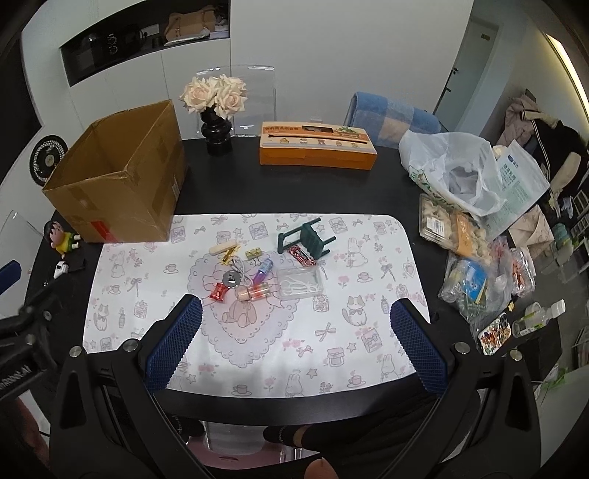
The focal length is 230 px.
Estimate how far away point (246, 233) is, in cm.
49.7
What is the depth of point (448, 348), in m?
0.068
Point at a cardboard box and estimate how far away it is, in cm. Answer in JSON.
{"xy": [285, 142], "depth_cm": 58.4}
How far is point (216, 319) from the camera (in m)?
0.387
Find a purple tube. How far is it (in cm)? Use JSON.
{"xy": [264, 268], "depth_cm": 43.7}
